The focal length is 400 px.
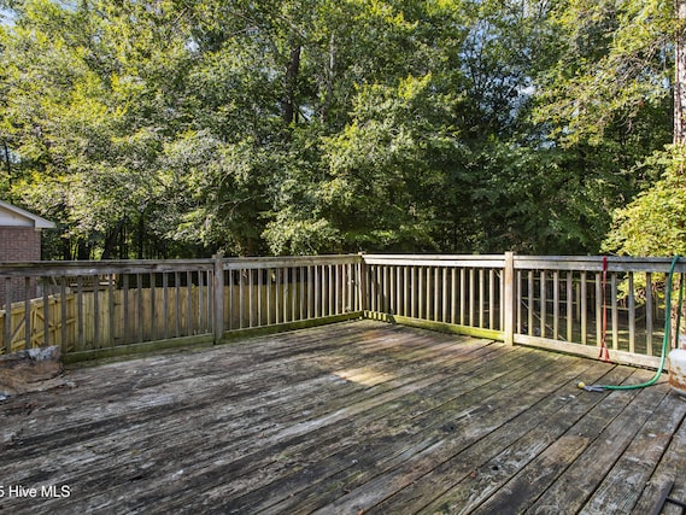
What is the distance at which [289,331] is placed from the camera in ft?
15.6

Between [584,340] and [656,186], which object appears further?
[656,186]

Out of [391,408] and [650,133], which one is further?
[650,133]

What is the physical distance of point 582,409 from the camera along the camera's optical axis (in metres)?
2.37

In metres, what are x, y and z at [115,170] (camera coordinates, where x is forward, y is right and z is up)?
(8.63, -4.88, 1.86)

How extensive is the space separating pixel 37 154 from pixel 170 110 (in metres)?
5.63

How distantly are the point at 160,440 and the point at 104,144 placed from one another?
9118mm

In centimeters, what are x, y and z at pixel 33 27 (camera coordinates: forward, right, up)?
(1180, -905, 673)

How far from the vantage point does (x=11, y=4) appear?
41.6 ft

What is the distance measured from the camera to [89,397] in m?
2.60

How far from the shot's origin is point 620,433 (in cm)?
205

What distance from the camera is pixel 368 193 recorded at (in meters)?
8.55

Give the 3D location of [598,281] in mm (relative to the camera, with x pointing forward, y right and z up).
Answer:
(3405, 2181, -205)

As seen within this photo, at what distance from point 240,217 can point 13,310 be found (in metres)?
4.59

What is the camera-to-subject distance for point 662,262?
117 inches

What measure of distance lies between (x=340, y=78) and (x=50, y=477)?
879 centimetres

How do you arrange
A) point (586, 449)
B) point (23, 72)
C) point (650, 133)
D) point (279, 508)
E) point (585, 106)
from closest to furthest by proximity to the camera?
point (279, 508), point (586, 449), point (585, 106), point (650, 133), point (23, 72)

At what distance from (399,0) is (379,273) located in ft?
22.1

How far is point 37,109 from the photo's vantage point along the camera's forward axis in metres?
10.9

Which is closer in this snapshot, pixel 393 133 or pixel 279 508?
pixel 279 508

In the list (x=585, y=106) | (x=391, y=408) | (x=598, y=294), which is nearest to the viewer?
(x=391, y=408)

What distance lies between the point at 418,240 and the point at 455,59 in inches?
182

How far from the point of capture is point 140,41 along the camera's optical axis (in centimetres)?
908
